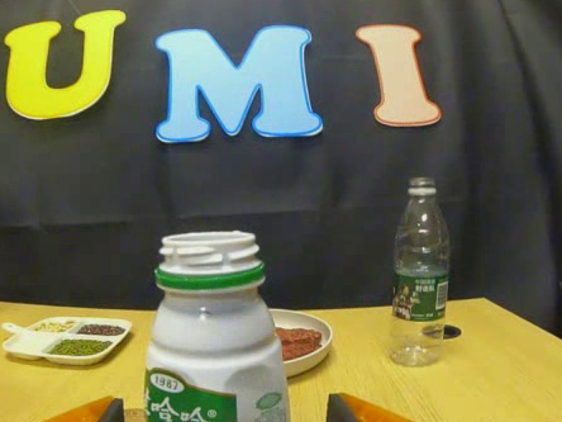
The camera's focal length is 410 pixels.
z offset pixel (x=132, y=378) from the tabletop near (x=551, y=402) ... 4 inches
nearer the camera, pixel (x=266, y=333) or the plate near (x=319, y=354) ... pixel (x=266, y=333)
camera-to-divided tray near (x=66, y=338) distance ... 18 inches
measured depth of pixel (x=504, y=23) ... 33 inches
depth of pixel (x=98, y=184) ... 33 inches
pixel (x=79, y=160) distance from viewpoint ... 33 inches
est. distance the tabletop near (x=551, y=402) to pixel (x=410, y=96) ... 31 inches
pixel (x=410, y=96) distance to camera ... 35 inches
